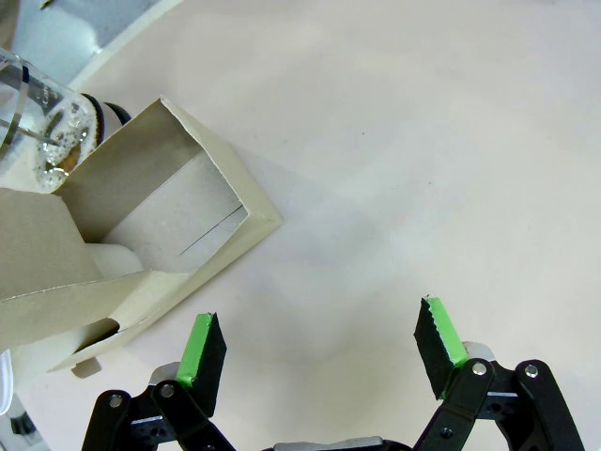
Q1. Compare the depth of the spot at pixel (53,199) and the carrier at (142,211). Which is farther?
A1. The carrier at (142,211).

Q2. Is the spot at pixel (553,339) more remote from the camera than the jug at (28,104)?
A2. Yes.

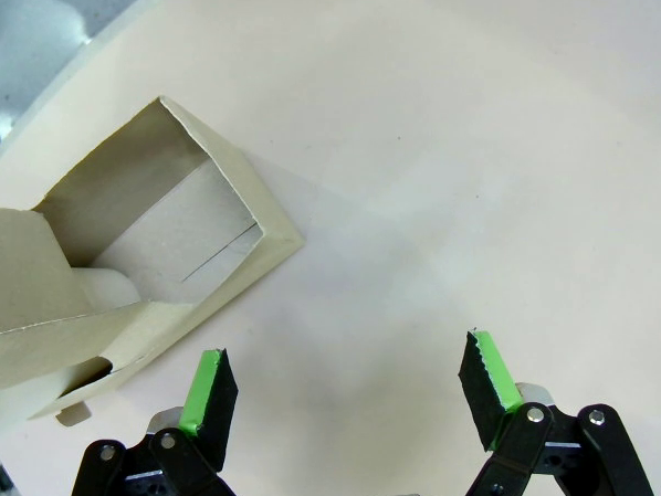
Q3. Is the spot at pixel (334,493) more remote from the camera than the spot at pixel (17,462)?
A3. No.

